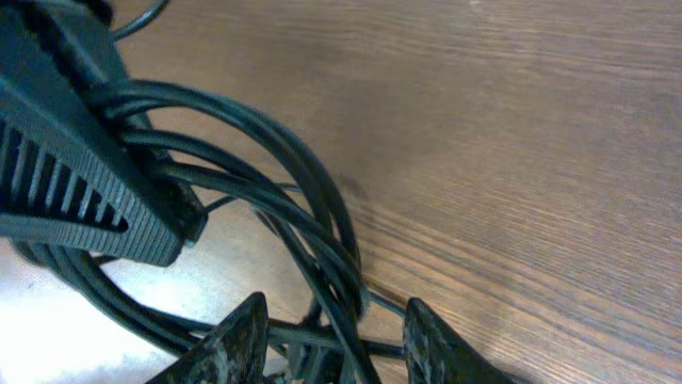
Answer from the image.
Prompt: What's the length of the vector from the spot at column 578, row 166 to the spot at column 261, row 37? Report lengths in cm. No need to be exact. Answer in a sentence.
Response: The actual distance between the spot at column 578, row 166 and the spot at column 261, row 37 is close to 32 cm.

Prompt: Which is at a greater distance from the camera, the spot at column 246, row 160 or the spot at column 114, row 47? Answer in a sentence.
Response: Given the spot at column 246, row 160 and the spot at column 114, row 47, the farther one from the lens is the spot at column 246, row 160.

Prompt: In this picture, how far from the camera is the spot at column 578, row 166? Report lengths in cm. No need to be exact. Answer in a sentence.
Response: The spot at column 578, row 166 appears at a camera distance of 23 cm.

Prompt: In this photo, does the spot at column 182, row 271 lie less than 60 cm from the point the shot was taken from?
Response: Yes.

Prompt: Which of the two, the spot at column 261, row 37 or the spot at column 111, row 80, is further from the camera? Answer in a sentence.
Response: Between the spot at column 261, row 37 and the spot at column 111, row 80, the more distant from the lens is the spot at column 261, row 37.

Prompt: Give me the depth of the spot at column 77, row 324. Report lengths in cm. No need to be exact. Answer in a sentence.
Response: The camera sees the spot at column 77, row 324 at a depth of 36 cm.

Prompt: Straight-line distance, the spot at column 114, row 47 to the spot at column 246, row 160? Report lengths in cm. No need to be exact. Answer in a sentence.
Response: The direct distance between the spot at column 114, row 47 and the spot at column 246, row 160 works out to 22 cm.

